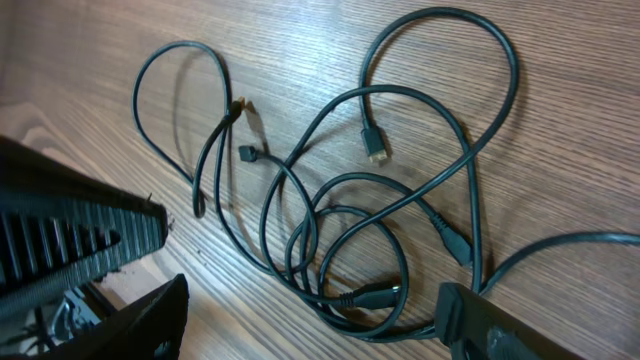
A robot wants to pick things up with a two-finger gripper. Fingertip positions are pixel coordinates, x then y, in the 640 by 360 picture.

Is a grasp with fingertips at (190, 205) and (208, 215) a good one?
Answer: No

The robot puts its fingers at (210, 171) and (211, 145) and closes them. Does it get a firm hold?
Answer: No

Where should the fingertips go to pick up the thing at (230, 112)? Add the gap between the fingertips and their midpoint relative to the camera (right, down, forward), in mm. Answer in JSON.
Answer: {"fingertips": [[201, 146], [224, 163]], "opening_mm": 38, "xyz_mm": [-106, -25, 333]}

